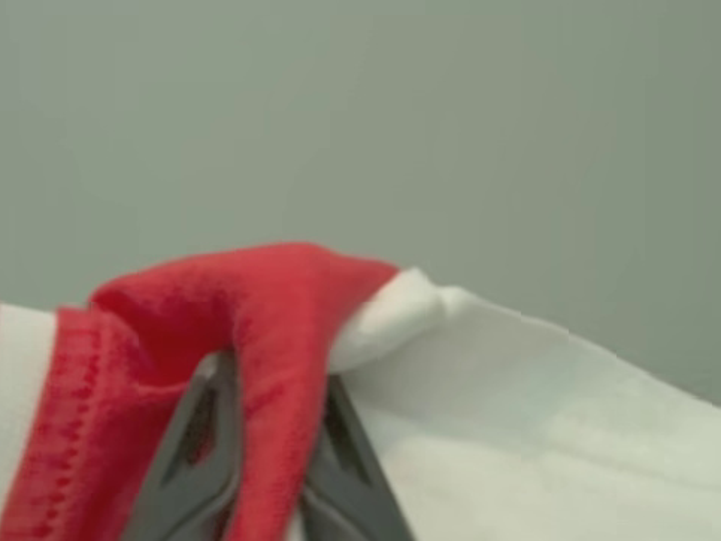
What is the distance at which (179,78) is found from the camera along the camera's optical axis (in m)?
0.59

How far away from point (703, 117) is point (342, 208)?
0.26 m

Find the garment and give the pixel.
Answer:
(248, 302)

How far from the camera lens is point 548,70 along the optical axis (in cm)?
57.3

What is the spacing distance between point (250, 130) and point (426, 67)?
143 mm

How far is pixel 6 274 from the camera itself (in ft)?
2.11

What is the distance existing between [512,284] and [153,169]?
0.31 meters

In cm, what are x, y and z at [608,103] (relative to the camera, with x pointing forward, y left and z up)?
(57.5, -17.6, 11.9)

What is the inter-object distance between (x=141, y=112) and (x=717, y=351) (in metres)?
0.50

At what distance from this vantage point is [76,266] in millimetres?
637

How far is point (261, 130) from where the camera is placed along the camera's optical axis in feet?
1.96

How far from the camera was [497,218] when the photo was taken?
600 mm

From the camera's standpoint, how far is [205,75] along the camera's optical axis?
0.59 metres

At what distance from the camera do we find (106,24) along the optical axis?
0.59m

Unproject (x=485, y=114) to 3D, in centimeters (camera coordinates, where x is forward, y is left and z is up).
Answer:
(58.3, -9.1, 11.6)
